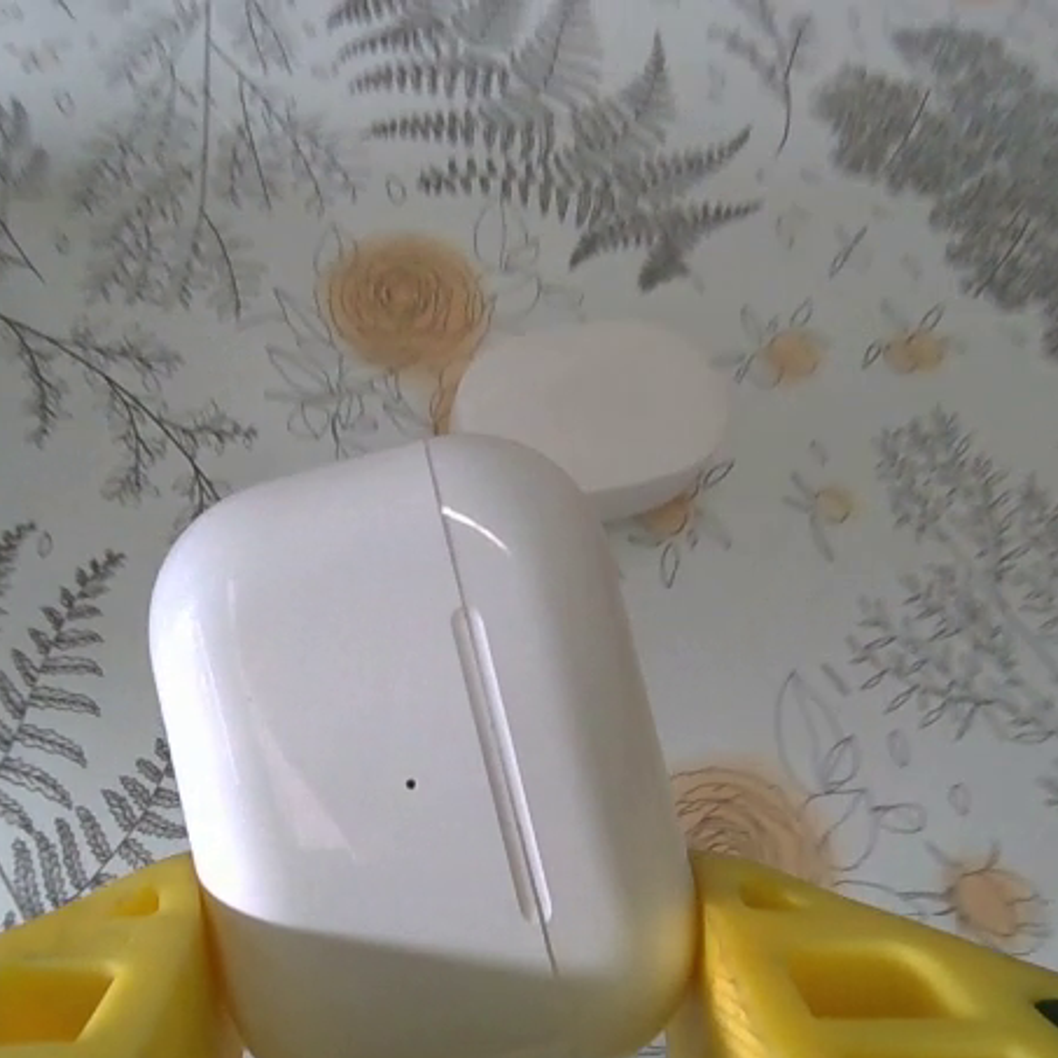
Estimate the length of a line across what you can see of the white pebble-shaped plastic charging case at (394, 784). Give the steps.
Actual span: about 4.2 cm
Edge pixels: (189, 834), (653, 722)
Span in pixels = sqrt((653 - 189)^2 + (834 - 722)^2) = 477 px
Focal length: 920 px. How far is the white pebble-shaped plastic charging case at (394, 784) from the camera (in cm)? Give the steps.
Distance from the camera = focal length * actual span / span in pixels = 920 * 4.2 / 477 = 8.1 cm
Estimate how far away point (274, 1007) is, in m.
0.076
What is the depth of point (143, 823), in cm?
17.1
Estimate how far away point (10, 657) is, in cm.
18.0
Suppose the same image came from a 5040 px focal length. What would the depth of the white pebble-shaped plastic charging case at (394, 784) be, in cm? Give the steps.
Distance from the camera = focal length * actual span / span in pixels = 5040 * 4.2 / 477 = 44.4 cm
